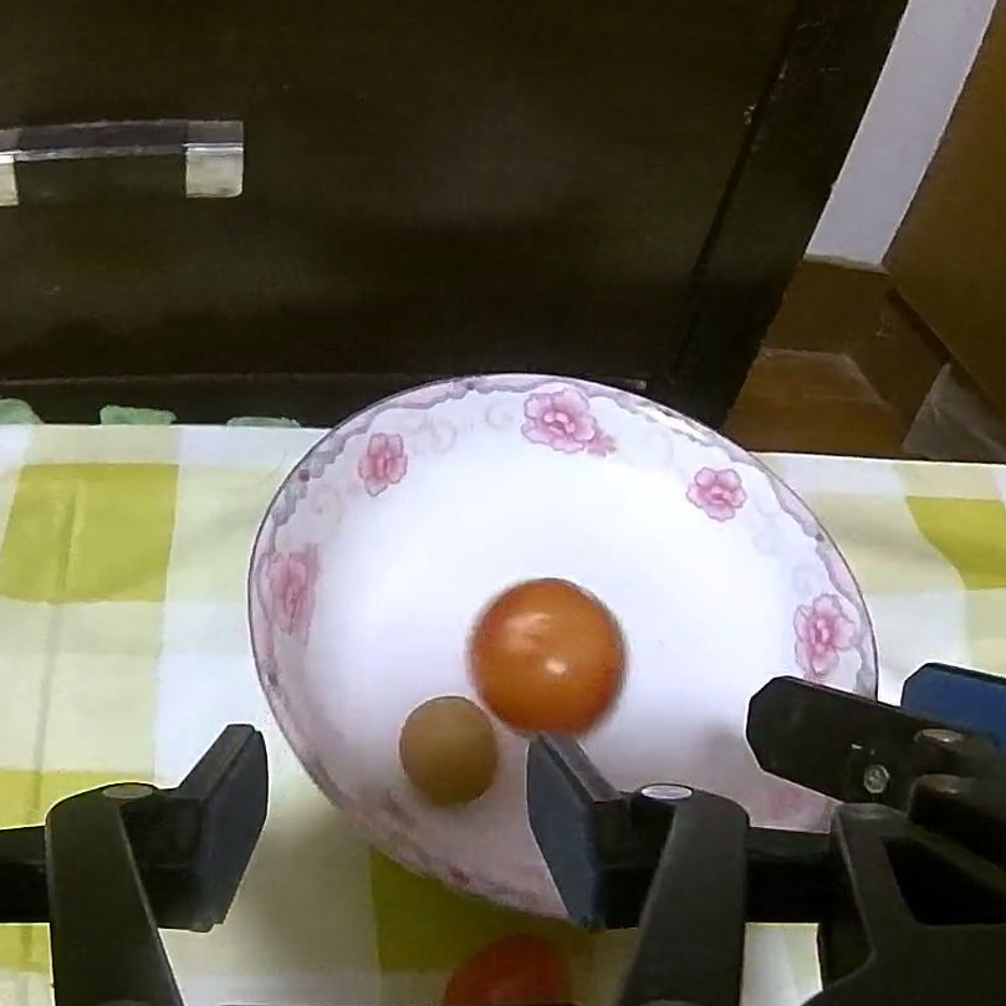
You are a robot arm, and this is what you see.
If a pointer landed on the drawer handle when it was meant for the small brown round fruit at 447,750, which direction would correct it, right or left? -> right
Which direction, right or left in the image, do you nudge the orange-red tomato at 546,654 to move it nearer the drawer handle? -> left
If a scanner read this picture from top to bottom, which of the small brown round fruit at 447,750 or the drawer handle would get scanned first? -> the drawer handle
